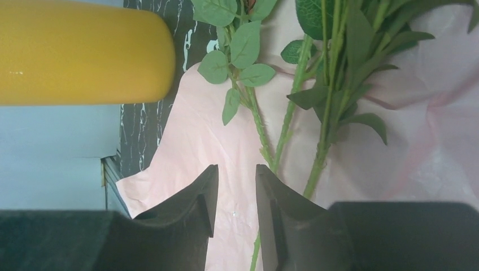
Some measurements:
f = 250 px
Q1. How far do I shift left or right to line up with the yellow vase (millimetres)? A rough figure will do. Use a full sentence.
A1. The left-right offset of the yellow vase with respect to the end effector is 152 mm left.

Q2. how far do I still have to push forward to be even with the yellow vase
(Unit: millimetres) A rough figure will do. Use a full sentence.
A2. The approach depth from the fingertips to the yellow vase is about 145 mm.

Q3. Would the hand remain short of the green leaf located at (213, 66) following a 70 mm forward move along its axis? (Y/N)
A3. Y.

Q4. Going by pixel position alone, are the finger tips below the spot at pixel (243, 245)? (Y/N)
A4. N.

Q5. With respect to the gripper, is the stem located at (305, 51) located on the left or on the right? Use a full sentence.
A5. Compared with the jaws, the stem located at (305, 51) is off to the right.

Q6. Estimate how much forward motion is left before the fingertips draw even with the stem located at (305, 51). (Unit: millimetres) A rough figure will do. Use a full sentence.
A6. Depth-wise, along the approach, the stem located at (305, 51) lies in front of the fingers by 73 mm.

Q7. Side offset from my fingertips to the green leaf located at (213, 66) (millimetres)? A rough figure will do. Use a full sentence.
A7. The lateral shift required before the jaws line up with the green leaf located at (213, 66) is 22 mm left.

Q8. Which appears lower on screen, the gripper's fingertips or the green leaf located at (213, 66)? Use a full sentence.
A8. In the picture, the gripper's fingertips appear lower than the green leaf located at (213, 66).

